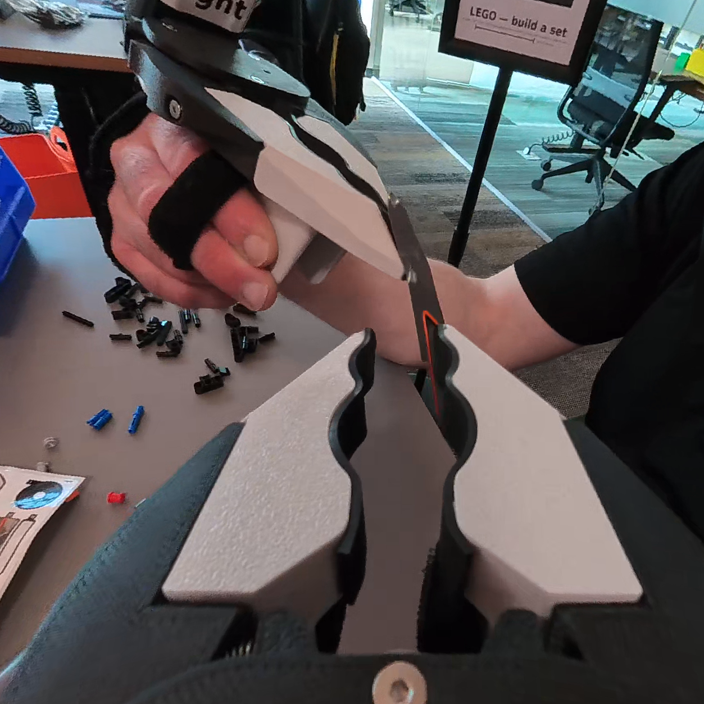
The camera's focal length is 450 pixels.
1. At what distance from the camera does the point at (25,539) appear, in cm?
27.8
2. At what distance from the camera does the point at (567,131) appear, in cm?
362.2
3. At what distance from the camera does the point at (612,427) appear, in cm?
37.9
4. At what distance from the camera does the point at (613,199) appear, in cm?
276.1
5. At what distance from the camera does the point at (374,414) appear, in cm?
38.8
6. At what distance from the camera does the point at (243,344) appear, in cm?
42.4
